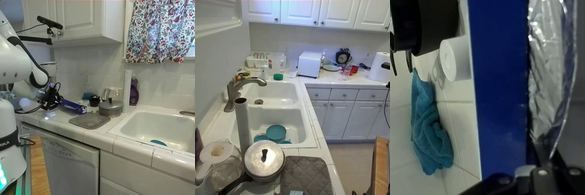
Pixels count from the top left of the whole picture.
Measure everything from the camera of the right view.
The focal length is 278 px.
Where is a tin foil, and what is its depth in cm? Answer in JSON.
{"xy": [548, 63], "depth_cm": 15.1}
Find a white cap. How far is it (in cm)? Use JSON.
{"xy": [454, 59], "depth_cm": 24.2}
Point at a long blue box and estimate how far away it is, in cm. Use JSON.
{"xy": [500, 82], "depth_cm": 15.8}
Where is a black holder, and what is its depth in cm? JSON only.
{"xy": [436, 17], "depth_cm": 30.4}
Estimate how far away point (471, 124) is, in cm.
37.8
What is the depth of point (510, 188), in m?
0.116
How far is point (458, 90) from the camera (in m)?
0.388
